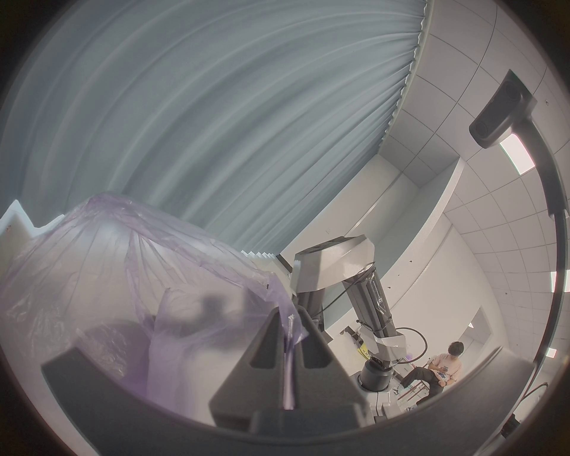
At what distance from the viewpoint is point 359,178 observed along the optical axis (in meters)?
2.48

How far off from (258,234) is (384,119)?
6.867 feet

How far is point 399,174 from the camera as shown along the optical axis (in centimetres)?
231.6

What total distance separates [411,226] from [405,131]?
1.38m

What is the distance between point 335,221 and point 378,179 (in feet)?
3.62

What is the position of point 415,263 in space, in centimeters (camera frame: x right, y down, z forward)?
(200.2, 53.8, 189.7)

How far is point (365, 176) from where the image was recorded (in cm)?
245.3

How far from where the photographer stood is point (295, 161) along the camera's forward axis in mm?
992

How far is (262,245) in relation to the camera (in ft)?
6.05

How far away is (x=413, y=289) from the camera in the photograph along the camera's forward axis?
1.90m

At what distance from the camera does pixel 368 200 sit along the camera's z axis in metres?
2.43

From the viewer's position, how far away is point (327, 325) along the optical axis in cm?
144.1

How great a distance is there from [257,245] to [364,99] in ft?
5.69

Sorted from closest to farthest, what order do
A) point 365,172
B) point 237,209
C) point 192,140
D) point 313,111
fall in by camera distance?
point 192,140
point 313,111
point 237,209
point 365,172

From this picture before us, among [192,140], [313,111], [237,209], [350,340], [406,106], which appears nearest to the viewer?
[192,140]

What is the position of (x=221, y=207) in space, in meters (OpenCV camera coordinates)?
(-0.354, -0.113, 0.818)

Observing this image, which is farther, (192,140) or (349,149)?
(349,149)

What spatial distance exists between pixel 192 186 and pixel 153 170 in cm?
18.9

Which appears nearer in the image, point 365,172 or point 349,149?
point 349,149

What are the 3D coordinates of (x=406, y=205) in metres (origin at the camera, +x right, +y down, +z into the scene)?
(2.137, -0.390, 2.265)

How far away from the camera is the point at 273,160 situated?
0.82 m

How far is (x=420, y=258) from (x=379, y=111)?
2125mm

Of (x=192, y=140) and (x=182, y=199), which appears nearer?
(x=192, y=140)
